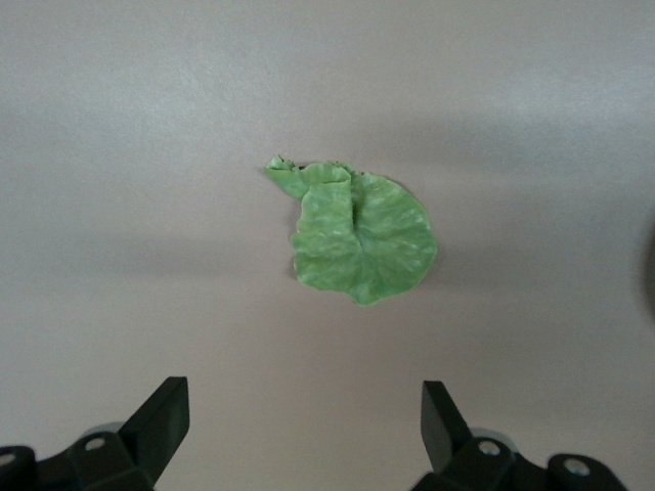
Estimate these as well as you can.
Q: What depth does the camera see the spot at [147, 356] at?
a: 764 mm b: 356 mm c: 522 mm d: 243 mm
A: b: 356 mm
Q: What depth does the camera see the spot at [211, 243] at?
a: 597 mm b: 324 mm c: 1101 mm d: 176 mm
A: b: 324 mm
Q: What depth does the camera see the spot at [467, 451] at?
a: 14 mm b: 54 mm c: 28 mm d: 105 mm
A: d: 105 mm
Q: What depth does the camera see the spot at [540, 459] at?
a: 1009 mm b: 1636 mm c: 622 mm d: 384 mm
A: d: 384 mm
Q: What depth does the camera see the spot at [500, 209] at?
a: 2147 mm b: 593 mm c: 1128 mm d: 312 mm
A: d: 312 mm
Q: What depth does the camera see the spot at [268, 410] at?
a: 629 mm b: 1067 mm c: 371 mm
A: c: 371 mm
